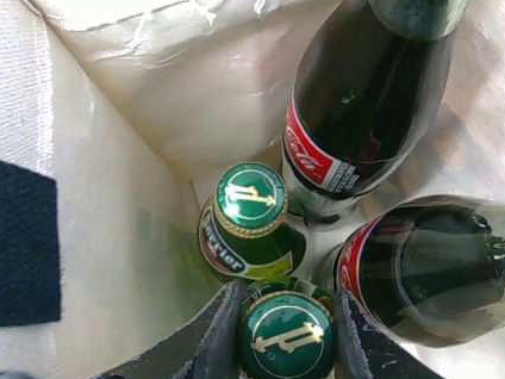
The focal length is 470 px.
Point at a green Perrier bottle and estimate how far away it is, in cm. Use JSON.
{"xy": [285, 339], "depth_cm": 10.0}
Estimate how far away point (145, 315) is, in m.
0.176
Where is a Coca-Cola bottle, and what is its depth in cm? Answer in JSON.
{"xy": [373, 70], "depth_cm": 15.0}
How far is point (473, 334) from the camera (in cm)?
15.5
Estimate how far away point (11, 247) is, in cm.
9.4
